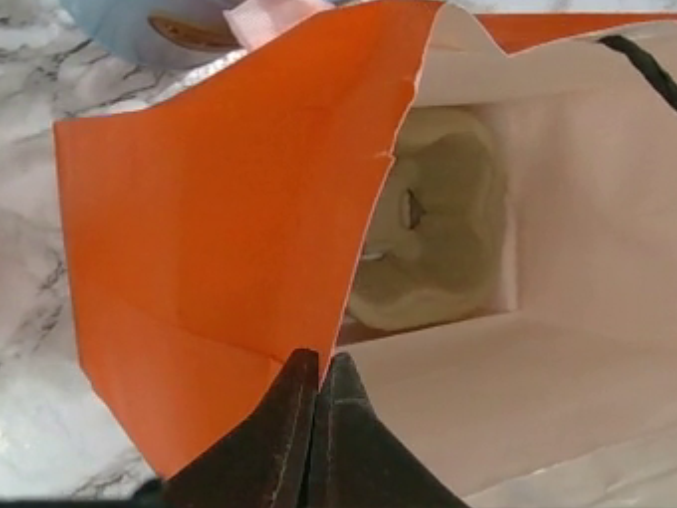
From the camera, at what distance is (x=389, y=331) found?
0.393 meters

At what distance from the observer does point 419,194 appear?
405 millimetres

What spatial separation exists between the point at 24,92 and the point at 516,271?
0.246m

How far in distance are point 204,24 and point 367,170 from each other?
15.9 cm

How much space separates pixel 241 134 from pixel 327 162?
1.25 inches

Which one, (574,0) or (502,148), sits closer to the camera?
(502,148)

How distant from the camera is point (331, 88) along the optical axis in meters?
0.143

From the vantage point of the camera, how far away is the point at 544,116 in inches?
14.06

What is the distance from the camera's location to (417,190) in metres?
0.405

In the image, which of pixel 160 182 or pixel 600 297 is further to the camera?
pixel 600 297

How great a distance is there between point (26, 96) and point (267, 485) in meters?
0.309

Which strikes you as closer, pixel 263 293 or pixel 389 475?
pixel 389 475

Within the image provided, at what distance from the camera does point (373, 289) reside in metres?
0.389

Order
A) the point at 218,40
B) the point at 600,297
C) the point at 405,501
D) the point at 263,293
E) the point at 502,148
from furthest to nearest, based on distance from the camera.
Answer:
the point at 502,148
the point at 600,297
the point at 218,40
the point at 263,293
the point at 405,501

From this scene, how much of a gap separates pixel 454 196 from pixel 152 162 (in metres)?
0.225

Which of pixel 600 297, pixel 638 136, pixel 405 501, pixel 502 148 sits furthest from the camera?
pixel 502 148

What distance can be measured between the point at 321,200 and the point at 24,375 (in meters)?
0.262

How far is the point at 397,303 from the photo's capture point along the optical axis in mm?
390

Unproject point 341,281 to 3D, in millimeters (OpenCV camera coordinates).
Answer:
(1, 5, 139)

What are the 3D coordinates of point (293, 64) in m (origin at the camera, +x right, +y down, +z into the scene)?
(-0.009, -0.037, 0.152)

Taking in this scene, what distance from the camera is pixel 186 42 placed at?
30.1cm

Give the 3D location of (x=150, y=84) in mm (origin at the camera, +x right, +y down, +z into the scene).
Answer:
(-88, -80, 371)

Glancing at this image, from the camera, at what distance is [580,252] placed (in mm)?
354
